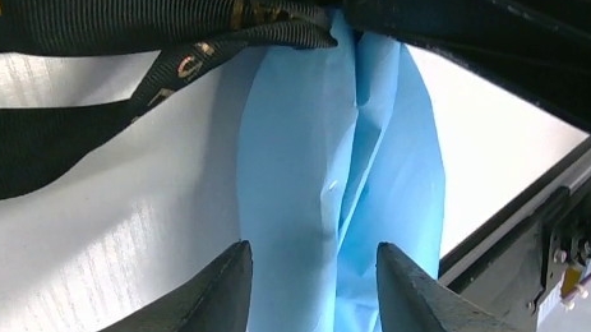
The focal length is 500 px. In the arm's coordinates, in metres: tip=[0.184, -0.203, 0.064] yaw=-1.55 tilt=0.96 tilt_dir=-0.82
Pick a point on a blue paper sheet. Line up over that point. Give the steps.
Blue paper sheet: at (342, 175)
Spot straight below the gripper: (296, 247)
Error right in the image ≈ 0.011 m
Error up in the image ≈ 0.022 m
Image right, in the arm's axes = (cos(yaw), sin(yaw)) = (cos(-1.55), sin(-1.55)) = (0.021, -1.000)
Image up, in the arm's axes = (-sin(yaw), cos(yaw)) = (1.000, 0.021)
Move = error right · image right + error up · image up = 0.011 · (0.021, -1.000) + 0.022 · (1.000, 0.021) = (0.022, -0.011) m
Goal = tip + move = (0.184, -0.203) + (0.022, -0.011) = (0.206, -0.214) m
Distance to move = √(0.022² + (-0.011)²) = 0.025 m
Lined up to begin with (within 0.02 m)? 0.025 ≥ 0.02, so no
